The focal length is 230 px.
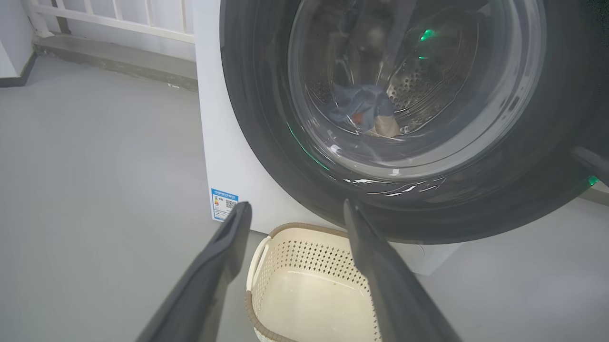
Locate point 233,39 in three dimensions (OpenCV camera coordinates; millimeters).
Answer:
(-91, -163, 297)

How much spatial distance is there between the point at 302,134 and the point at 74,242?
1.826 ft

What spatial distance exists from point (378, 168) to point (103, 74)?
1340mm

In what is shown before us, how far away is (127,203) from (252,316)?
1.569 ft

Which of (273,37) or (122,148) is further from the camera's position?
(122,148)

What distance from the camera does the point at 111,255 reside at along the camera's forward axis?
47.9 cm

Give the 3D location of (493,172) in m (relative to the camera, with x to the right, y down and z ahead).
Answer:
(0.272, 0.010, 0.324)

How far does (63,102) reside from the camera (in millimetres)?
841

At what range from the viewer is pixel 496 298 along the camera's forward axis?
0.549 metres

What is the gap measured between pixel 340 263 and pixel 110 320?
1.466 ft

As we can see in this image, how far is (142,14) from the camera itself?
1025mm

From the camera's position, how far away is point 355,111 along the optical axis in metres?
0.439

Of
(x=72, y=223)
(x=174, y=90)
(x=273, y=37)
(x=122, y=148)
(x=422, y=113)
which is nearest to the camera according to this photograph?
(x=273, y=37)

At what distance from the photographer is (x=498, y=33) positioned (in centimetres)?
27.8

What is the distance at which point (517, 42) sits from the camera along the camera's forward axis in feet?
0.889

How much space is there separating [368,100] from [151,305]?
0.558m

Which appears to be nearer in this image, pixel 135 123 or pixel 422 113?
pixel 422 113

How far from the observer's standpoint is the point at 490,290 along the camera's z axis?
0.565 metres

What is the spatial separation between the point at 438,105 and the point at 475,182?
13.4cm

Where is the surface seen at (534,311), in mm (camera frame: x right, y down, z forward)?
(567, 362, 533)

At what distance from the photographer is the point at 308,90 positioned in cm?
38.7

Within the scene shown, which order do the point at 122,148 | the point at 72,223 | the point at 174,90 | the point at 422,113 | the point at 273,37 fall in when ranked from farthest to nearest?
the point at 174,90
the point at 122,148
the point at 72,223
the point at 422,113
the point at 273,37

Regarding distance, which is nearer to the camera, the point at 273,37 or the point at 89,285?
the point at 273,37
